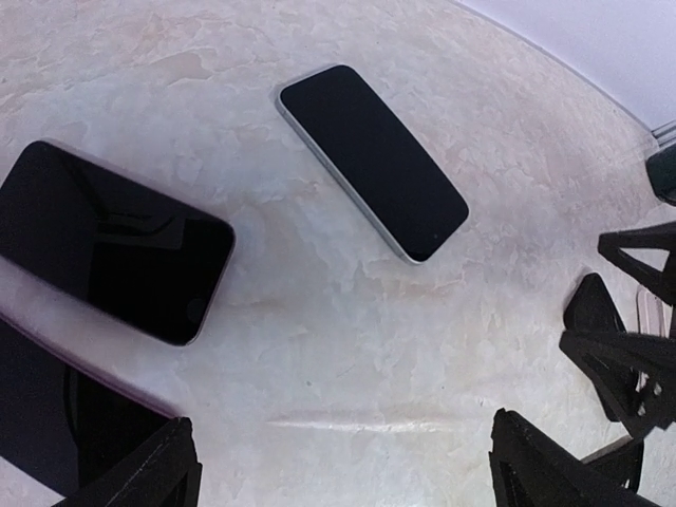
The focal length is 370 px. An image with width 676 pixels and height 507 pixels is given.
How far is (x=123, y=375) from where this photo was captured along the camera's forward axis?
16.3cm

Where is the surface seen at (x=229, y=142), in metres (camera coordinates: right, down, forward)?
(-0.066, -0.068, 0.214)

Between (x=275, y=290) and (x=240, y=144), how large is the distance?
0.301 feet

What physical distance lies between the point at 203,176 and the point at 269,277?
0.230ft

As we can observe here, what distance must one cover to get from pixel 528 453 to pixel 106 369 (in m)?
0.19

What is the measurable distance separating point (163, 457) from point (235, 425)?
0.367ft

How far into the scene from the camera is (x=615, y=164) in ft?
1.30

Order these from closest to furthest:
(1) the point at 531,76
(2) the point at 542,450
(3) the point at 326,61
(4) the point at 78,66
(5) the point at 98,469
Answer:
1. (2) the point at 542,450
2. (5) the point at 98,469
3. (4) the point at 78,66
4. (3) the point at 326,61
5. (1) the point at 531,76

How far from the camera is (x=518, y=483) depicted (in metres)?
0.08

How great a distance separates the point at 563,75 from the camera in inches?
15.69

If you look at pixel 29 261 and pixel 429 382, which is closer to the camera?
pixel 29 261

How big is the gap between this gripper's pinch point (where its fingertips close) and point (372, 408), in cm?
12.1

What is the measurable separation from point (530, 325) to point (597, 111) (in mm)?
368

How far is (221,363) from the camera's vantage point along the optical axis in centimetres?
18.4

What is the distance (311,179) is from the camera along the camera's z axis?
22.8 cm

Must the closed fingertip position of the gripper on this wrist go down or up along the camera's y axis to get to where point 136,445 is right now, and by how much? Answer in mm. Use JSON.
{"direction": "down", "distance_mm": 44}

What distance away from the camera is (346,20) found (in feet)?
0.90

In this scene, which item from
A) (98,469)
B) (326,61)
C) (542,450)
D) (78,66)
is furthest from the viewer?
(326,61)

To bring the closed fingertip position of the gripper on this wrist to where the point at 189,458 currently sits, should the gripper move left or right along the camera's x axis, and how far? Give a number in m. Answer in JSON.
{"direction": "left", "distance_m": 0.044}

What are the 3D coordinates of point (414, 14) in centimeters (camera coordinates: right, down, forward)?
(7.4, -23.7, 31.1)

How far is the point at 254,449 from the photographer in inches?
7.00

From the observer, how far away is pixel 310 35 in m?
0.26

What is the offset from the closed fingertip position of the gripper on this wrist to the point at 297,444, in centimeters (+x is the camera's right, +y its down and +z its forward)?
(-2.4, 5.4, 9.3)

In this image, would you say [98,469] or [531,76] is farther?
[531,76]

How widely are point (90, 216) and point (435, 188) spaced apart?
0.22 metres

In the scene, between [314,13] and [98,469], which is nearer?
[98,469]

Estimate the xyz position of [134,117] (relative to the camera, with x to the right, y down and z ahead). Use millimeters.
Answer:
(-125, -83, 195)
